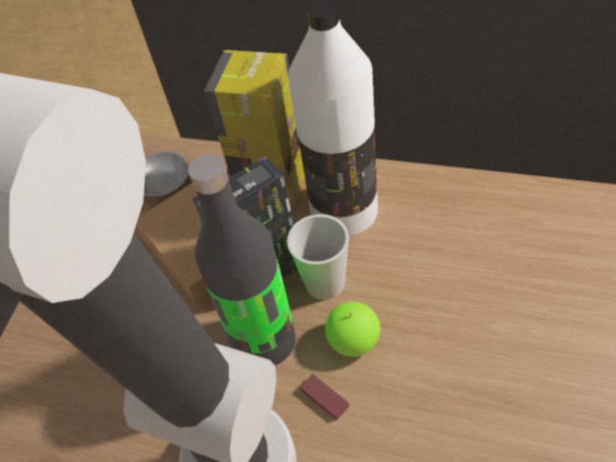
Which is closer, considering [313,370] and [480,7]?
[313,370]

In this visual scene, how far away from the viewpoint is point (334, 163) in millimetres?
766

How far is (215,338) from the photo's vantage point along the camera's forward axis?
806mm

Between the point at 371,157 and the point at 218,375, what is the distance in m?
0.374

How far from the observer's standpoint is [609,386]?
72.4cm

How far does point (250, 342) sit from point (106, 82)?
1995 millimetres

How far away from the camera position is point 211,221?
59.5 centimetres

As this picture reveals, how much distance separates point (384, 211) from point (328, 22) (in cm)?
30.8

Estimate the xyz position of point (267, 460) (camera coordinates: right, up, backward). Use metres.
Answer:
(-0.041, -0.229, -0.677)

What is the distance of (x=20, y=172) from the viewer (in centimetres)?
23.9

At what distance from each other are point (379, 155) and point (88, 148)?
1.064m

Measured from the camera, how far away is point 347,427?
725mm

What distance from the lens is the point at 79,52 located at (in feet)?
8.561

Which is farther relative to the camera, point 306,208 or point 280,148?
point 306,208

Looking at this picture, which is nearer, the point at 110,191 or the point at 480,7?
the point at 110,191

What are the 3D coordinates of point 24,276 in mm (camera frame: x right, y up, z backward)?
(-108, -17, -253)

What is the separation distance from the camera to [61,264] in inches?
10.75

